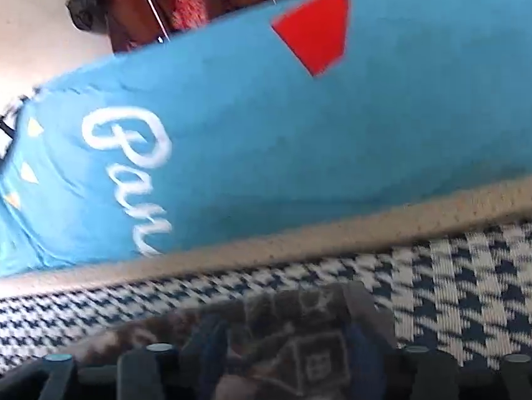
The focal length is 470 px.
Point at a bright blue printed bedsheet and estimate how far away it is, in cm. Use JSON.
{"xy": [442, 78], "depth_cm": 29.5}
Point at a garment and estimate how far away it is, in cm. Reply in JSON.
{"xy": [85, 7], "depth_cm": 149.4}
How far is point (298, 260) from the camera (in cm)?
32.1
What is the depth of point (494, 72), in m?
0.28
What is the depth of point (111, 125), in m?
0.37
